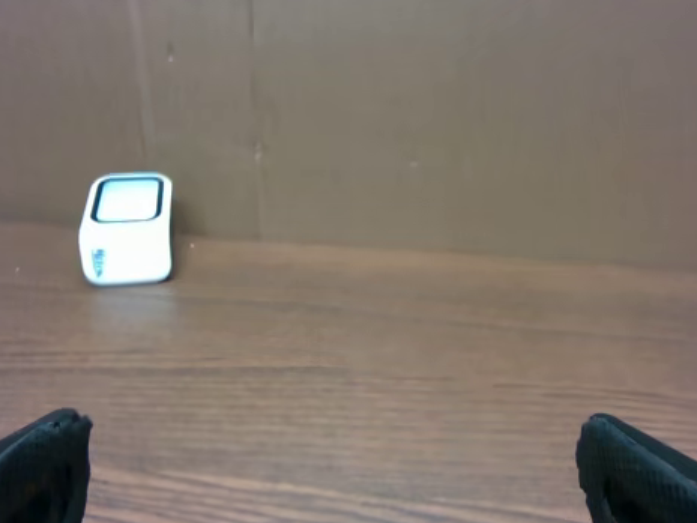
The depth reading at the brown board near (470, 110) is 55.2 centimeters.
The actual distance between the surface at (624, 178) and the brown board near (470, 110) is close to 19.8 centimeters.
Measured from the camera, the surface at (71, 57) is 57.5 centimeters away.
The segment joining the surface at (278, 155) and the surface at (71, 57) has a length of 27.2 centimeters.
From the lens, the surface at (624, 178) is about 56.7 centimeters away.
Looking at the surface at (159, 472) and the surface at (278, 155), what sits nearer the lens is the surface at (159, 472).
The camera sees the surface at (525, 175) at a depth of 57.8 centimeters.
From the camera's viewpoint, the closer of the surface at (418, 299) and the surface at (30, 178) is the surface at (418, 299).
